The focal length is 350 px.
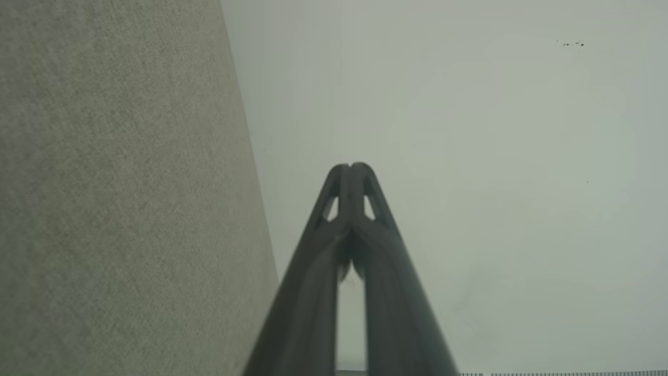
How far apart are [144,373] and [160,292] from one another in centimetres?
5.0

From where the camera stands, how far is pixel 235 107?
1.248ft

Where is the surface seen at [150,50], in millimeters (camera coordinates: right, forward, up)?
(-119, 227, 90)

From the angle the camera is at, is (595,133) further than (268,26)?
Yes

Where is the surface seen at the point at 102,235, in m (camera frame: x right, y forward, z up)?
(-0.123, 0.197, -0.025)

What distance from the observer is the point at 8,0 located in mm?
134

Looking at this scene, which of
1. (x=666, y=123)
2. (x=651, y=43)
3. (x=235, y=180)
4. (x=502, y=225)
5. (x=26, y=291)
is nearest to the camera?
(x=26, y=291)

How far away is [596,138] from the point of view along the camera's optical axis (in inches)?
25.60

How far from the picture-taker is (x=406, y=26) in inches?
20.89

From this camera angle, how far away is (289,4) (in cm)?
52.0

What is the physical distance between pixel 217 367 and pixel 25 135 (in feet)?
0.919

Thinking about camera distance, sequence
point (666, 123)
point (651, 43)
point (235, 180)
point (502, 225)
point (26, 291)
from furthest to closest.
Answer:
point (502, 225) → point (666, 123) → point (651, 43) → point (235, 180) → point (26, 291)

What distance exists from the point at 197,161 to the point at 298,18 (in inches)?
13.56

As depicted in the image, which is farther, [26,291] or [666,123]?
[666,123]

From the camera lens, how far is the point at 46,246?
165mm

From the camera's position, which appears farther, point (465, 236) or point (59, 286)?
point (465, 236)

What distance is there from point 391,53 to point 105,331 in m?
0.517

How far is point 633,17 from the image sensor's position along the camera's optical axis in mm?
497

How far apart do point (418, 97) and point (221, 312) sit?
46.1cm

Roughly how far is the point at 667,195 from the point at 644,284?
261 mm

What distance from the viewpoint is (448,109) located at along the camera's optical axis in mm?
626

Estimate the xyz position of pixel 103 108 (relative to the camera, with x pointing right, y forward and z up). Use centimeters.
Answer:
(-12.3, 19.0, 4.3)

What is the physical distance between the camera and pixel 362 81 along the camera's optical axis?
59.8cm
